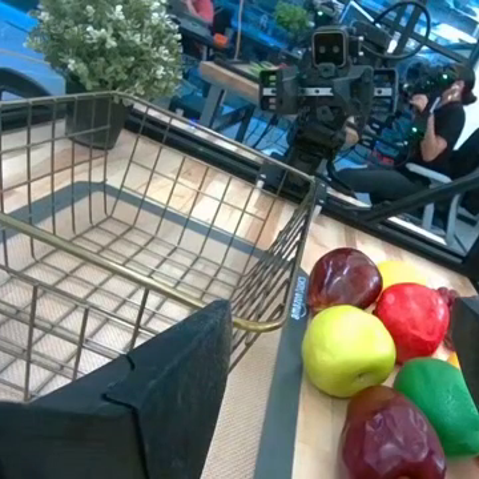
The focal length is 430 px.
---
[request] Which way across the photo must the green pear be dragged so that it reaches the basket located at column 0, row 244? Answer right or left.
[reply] Left.
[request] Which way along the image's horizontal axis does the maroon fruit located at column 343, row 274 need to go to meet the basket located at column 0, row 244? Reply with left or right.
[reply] Left.
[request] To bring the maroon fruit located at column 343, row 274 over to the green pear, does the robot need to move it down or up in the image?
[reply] Down.
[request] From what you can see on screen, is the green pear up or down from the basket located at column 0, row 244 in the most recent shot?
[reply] Down.
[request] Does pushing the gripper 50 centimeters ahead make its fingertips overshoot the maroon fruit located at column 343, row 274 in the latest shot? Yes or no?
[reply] Yes.
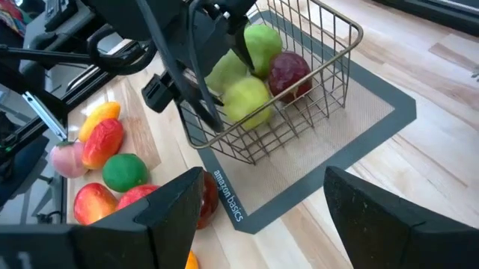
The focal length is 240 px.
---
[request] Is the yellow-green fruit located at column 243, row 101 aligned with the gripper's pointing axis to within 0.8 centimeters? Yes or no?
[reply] No.
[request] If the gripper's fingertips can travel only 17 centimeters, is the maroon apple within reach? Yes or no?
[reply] No.
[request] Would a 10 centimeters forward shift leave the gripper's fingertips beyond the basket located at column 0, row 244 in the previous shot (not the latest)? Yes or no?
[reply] No.
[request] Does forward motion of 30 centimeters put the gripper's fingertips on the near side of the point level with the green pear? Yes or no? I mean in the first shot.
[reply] No.
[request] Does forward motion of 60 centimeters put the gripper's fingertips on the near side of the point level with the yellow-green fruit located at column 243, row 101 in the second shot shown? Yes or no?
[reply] No.
